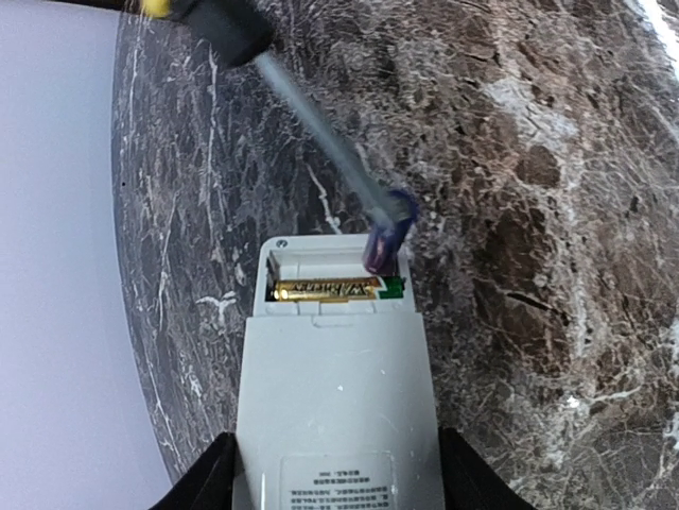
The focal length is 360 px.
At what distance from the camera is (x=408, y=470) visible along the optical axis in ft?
0.260

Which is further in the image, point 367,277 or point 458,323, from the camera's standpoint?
point 458,323

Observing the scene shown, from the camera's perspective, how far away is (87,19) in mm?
541

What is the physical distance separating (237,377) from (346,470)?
0.694 ft

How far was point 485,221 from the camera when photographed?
0.431 feet

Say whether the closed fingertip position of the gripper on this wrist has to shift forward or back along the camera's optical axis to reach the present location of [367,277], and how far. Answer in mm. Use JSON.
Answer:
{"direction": "forward", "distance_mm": 26}

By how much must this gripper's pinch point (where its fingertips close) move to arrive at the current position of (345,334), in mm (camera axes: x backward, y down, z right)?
(-10, -32, 2)

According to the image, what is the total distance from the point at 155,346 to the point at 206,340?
0.527 ft

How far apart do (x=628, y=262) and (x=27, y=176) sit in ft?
2.340

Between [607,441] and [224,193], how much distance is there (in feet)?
0.891

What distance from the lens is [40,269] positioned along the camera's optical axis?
0.450 metres

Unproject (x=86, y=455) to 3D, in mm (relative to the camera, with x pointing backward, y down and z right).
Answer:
(-432, 318, -392)

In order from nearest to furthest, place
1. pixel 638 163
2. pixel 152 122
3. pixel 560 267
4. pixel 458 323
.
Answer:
pixel 638 163 → pixel 560 267 → pixel 458 323 → pixel 152 122

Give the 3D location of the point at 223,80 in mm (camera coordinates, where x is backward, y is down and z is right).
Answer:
(-254, -138, -84)

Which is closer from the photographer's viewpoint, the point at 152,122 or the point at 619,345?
the point at 619,345

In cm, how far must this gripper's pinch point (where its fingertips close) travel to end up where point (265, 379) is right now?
2.9

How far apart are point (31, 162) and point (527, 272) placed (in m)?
0.688

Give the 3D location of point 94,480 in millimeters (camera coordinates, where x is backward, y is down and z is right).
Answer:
(-428, 364, -384)

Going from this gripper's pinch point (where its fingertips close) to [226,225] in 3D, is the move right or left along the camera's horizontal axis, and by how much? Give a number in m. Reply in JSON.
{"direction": "left", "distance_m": 0.079}

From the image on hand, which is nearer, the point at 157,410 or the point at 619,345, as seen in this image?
the point at 619,345

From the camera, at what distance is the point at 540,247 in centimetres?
11.7

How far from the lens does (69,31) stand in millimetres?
511

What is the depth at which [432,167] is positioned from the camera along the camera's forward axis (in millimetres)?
145

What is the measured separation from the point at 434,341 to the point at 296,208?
106mm

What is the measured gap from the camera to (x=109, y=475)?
0.448 meters

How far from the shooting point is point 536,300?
0.119m

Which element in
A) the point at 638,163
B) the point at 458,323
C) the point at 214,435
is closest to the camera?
the point at 638,163
